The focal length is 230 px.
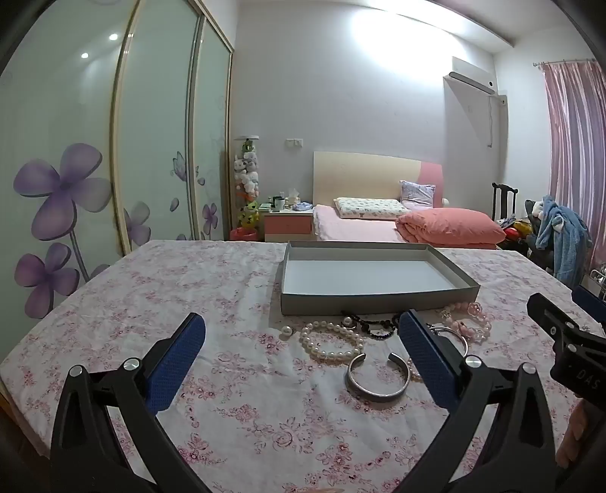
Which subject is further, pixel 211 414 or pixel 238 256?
pixel 238 256

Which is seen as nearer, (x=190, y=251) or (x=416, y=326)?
(x=416, y=326)

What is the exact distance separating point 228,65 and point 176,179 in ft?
5.013

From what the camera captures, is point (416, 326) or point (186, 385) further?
point (186, 385)

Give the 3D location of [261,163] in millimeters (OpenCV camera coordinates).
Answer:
(-407, -845, 2252)

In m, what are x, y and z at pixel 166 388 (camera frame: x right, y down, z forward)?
(-0.050, 0.052, 0.064)

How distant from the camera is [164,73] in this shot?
893mm

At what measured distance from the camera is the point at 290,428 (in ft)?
0.497

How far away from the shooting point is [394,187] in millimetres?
2253

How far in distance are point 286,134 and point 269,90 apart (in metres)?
0.533

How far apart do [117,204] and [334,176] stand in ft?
6.341

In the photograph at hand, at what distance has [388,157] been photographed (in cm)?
217.6

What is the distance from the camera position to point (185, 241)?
56.8cm

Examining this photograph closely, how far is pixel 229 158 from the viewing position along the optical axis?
2.164 m

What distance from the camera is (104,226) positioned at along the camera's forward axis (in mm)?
665

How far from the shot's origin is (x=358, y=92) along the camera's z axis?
1994mm

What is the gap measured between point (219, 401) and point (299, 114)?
2417mm
